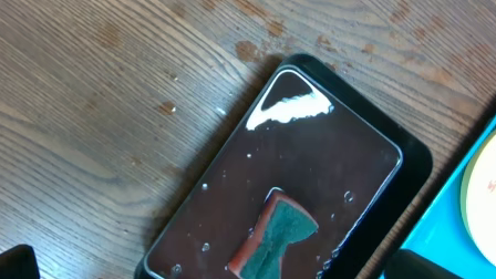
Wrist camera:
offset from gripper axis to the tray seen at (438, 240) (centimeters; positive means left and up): [-25.5, -20.8]
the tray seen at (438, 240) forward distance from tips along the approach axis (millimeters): 240
